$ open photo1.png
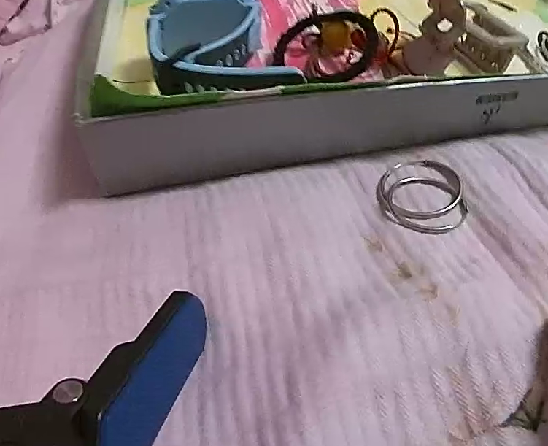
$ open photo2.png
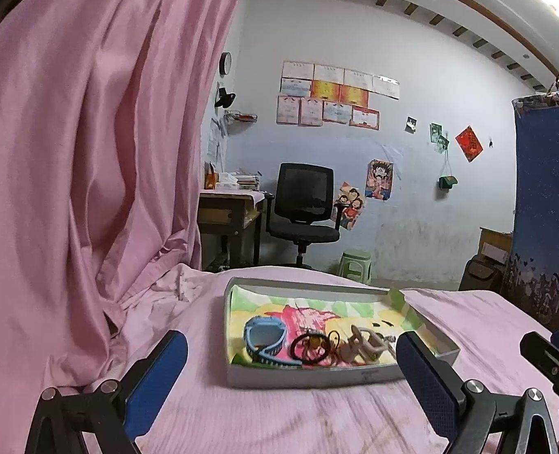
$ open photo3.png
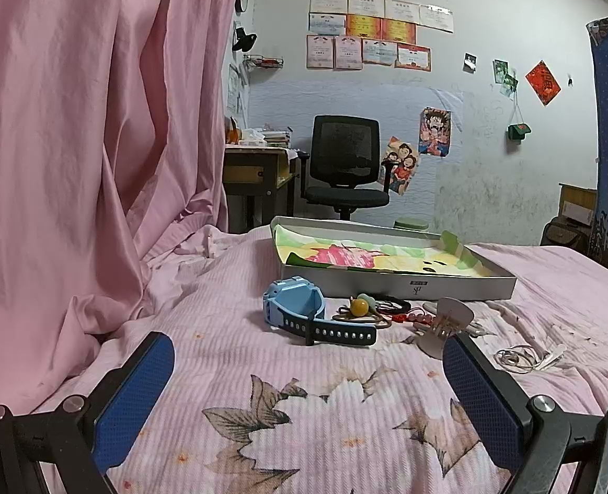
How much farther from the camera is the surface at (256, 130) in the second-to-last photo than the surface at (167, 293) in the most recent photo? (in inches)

61.0 inches

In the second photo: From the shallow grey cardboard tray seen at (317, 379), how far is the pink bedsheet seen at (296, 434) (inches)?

3.1 inches

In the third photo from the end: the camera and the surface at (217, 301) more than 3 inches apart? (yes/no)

Yes

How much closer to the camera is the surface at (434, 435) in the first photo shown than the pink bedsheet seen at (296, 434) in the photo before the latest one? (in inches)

2.9 inches

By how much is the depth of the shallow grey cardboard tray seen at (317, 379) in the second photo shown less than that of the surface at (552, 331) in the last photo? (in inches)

2.3 inches

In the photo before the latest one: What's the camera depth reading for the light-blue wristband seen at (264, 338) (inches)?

11.9 inches

